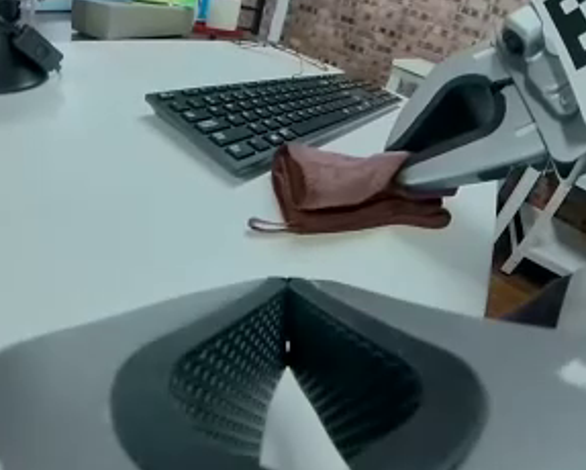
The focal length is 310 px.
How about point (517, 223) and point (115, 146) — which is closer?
point (115, 146)

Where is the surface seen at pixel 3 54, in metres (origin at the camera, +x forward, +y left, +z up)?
(0.190, 0.281, 0.147)

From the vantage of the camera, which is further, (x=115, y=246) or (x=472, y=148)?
(x=472, y=148)

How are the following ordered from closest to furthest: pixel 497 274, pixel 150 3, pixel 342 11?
1. pixel 150 3
2. pixel 497 274
3. pixel 342 11

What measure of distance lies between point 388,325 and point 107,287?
0.382 feet

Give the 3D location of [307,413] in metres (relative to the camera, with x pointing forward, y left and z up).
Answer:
(0.129, -0.006, -0.075)

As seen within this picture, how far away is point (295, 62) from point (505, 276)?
1486 millimetres

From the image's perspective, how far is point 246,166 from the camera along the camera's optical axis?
211 millimetres

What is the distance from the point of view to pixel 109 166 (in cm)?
18.7

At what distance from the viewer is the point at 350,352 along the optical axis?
88 millimetres

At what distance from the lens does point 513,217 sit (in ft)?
5.33

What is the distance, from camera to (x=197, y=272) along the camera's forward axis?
0.501 ft

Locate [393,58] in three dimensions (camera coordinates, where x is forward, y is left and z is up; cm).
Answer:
(180.2, -70.8, 116.2)

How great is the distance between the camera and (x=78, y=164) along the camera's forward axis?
0.587ft

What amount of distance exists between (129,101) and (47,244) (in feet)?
0.63

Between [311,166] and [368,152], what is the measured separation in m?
0.15

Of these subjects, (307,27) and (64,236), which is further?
(307,27)

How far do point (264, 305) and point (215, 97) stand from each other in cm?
23.5

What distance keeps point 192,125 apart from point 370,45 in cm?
211.1

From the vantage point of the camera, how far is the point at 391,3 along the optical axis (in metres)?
1.61

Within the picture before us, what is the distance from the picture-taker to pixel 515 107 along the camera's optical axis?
154mm

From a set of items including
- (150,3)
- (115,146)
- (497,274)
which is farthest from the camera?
(497,274)

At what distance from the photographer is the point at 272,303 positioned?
105mm
